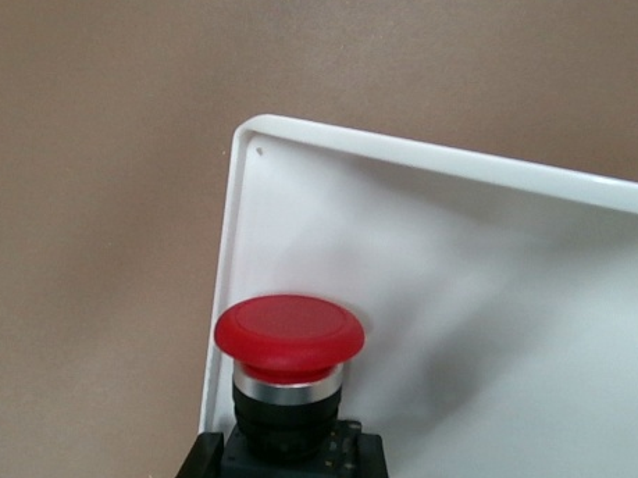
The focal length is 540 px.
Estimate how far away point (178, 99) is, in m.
0.288
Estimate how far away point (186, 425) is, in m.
0.343
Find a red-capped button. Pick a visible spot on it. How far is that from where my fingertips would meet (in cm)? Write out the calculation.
Where the fingertips would meet: at (291, 467), depth ≈ 16.4 cm
Red-capped button: at (288, 339), depth ≈ 12.9 cm
Ahead = object depth − fingertip depth = 12.9 − 16.4 = -3.5 cm
Right of the fingertips ≈ 0.2 cm
Down from the fingertips ≈ -4.4 cm
Straight-line distance = √(ahead² + right² + down²) = √((-3.5)² + 0.2² + (-4.4)²) = 5.6 cm
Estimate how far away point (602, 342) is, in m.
0.148
